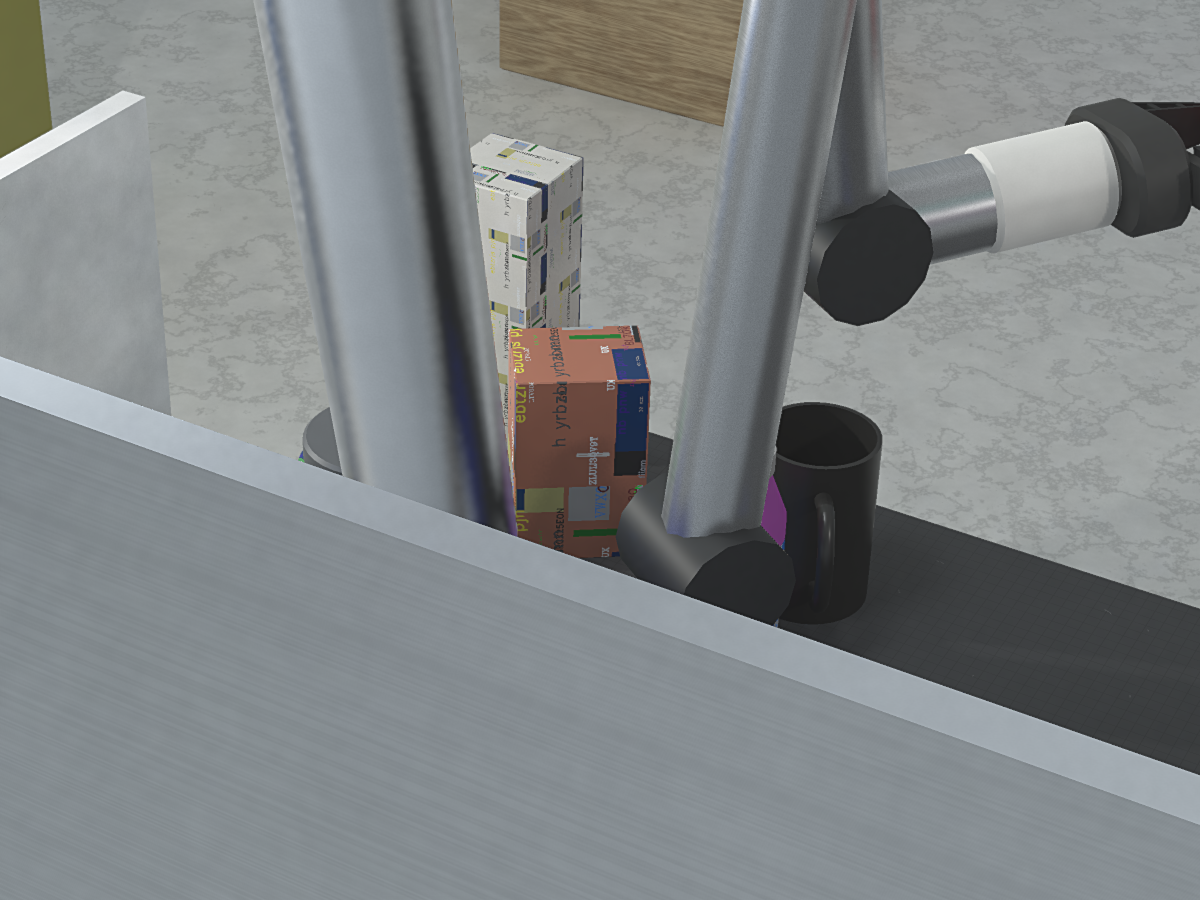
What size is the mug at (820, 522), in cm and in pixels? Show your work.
Actual size: about 12.9 cm
Endpoints: (810, 623), (833, 404)
Apparent size = sqrt((833 - 810)^2 + (623 - 404)^2) = 220 px
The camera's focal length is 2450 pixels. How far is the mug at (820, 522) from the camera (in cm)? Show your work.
Distance = focal length * actual size / apparent size = 2450 * 12.9 / 220 = 143.7 cm
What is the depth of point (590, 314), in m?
3.057
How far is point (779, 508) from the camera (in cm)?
134.9
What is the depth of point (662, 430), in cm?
283.5
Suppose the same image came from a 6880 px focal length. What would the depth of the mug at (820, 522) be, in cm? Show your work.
Distance = focal length * actual size / apparent size = 6880 * 12.9 / 220 = 403.4 cm
